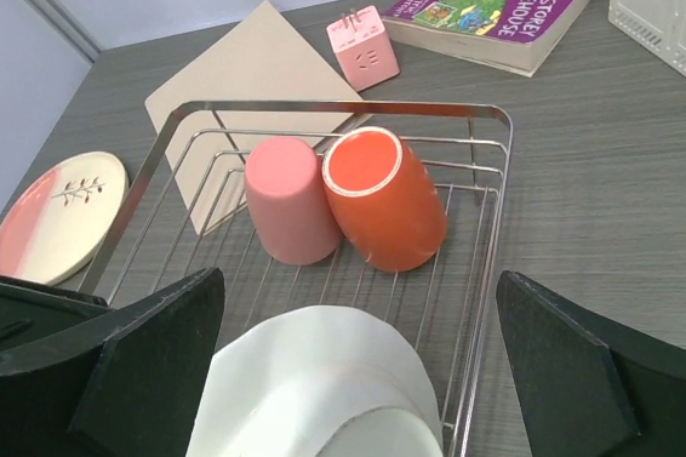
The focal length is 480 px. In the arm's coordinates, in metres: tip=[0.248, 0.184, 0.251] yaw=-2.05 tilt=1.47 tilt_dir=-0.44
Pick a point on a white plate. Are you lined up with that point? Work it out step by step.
White plate: at (314, 367)
Where the gripper would land if it went straight down: (481, 427)
Gap right in the image ≈ -0.054 m
Gap up in the image ≈ 0.002 m
Image right, in the arm's axes = (cos(yaw), sin(yaw)) = (cos(-2.05), sin(-2.05)) = (-0.461, -0.887)
Image up, in the arm's axes = (-sin(yaw), cos(yaw)) = (0.887, -0.461)
Move = gap right × image right + gap up × image up = -0.054 × (-0.461, -0.887) + 0.002 × (0.887, -0.461) = (0.027, 0.047) m
Goal = tip + move = (0.248, 0.184) + (0.027, 0.047) = (0.275, 0.231) m
Length of the move = √(0.027² + 0.047²) = 0.054 m
Lined up (within 0.02 m)? 0.054 ≥ 0.02, so no
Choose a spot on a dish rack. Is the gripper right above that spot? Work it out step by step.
Dish rack: at (439, 303)
Where the gripper would land if it went straight down: (481, 427)
Gap right in the image ≈ -0.022 m
Gap up in the image ≈ 0.097 m
Image right, in the arm's axes = (cos(yaw), sin(yaw)) = (cos(-2.05), sin(-2.05)) = (-0.461, -0.887)
Image up, in the arm's axes = (-sin(yaw), cos(yaw)) = (0.887, -0.461)
Move = gap right × image right + gap up × image up = -0.022 × (-0.461, -0.887) + 0.097 × (0.887, -0.461) = (0.096, -0.025) m
Goal = tip + move = (0.248, 0.184) + (0.096, -0.025) = (0.344, 0.159) m
Length of the move = √(0.096² + (-0.025)²) = 0.099 m
Lined up (within 0.02 m)? 0.099 ≥ 0.02, so no
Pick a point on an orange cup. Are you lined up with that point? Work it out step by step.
Orange cup: at (382, 194)
Where the gripper would land if it went straight down: (481, 427)
Gap right in the image ≈ -0.029 m
Gap up in the image ≈ 0.123 m
Image right, in the arm's axes = (cos(yaw), sin(yaw)) = (cos(-2.05), sin(-2.05)) = (-0.461, -0.887)
Image up, in the arm's axes = (-sin(yaw), cos(yaw)) = (0.887, -0.461)
Move = gap right × image right + gap up × image up = -0.029 × (-0.461, -0.887) + 0.123 × (0.887, -0.461) = (0.122, -0.031) m
Goal = tip + move = (0.248, 0.184) + (0.122, -0.031) = (0.370, 0.153) m
Length of the move = √(0.122² + (-0.031)²) = 0.126 m
Lined up (within 0.02 m)? 0.126 ≥ 0.02, so no
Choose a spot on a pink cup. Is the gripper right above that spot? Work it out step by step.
Pink cup: at (293, 221)
Where the gripper would land if it went straight down: (481, 427)
Gap right in the image ≈ -0.108 m
Gap up in the image ≈ 0.136 m
Image right, in the arm's axes = (cos(yaw), sin(yaw)) = (cos(-2.05), sin(-2.05)) = (-0.461, -0.887)
Image up, in the arm's axes = (-sin(yaw), cos(yaw)) = (0.887, -0.461)
Move = gap right × image right + gap up × image up = -0.108 × (-0.461, -0.887) + 0.136 × (0.887, -0.461) = (0.170, 0.033) m
Goal = tip + move = (0.248, 0.184) + (0.170, 0.033) = (0.418, 0.217) m
Length of the move = √(0.170² + 0.033²) = 0.173 m
Lined up (within 0.02 m)? 0.173 ≥ 0.02, so no
